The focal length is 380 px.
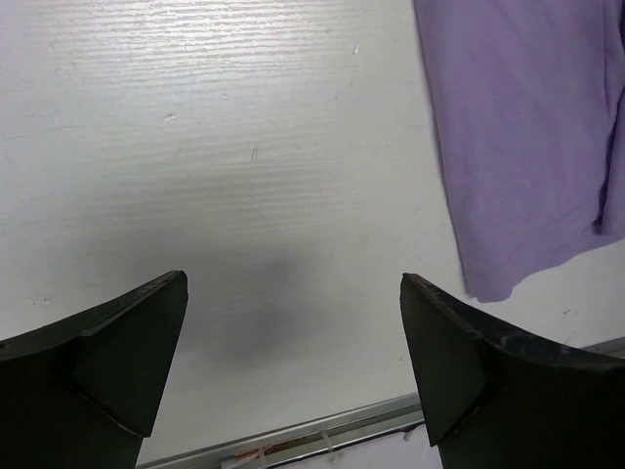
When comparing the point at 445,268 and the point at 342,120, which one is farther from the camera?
the point at 445,268

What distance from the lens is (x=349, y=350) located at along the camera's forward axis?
280mm

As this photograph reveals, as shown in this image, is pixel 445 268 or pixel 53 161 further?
pixel 445 268

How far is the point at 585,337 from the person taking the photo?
0.35 m

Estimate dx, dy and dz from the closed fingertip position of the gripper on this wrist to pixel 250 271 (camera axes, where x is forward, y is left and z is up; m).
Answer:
(0.091, 0.029, -0.004)

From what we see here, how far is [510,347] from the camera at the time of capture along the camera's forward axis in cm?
7.6

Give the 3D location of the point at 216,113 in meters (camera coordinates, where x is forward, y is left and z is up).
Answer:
(0.207, 0.048, 0.067)

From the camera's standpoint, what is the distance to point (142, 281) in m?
0.22

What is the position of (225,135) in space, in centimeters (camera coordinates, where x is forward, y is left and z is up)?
(21.2, 4.4, 5.7)

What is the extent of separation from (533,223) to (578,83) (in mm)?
100

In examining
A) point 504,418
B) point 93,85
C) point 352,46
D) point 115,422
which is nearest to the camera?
point 504,418

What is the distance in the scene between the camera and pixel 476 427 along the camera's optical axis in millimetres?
83

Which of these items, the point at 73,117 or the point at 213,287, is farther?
the point at 213,287

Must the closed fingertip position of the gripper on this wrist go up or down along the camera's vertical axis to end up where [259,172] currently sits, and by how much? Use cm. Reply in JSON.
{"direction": "up", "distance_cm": 5.5}

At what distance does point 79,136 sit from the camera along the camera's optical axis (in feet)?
0.64

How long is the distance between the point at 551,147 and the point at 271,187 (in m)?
0.20

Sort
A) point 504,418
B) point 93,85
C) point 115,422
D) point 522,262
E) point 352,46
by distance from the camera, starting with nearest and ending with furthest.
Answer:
point 504,418 → point 115,422 → point 93,85 → point 352,46 → point 522,262

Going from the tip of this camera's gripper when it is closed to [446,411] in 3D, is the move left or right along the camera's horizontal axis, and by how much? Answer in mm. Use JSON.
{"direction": "right", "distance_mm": 43}

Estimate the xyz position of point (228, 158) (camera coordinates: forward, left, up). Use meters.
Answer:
(0.216, 0.043, 0.045)

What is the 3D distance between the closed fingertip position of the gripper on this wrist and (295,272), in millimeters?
100

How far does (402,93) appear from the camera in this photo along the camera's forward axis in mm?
232

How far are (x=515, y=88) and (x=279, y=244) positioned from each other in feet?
0.61

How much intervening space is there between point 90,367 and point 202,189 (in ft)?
0.47

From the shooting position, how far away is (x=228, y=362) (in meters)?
0.26

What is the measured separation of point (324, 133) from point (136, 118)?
0.10 metres

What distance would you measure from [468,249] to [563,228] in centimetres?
9.0

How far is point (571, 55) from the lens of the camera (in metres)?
0.26
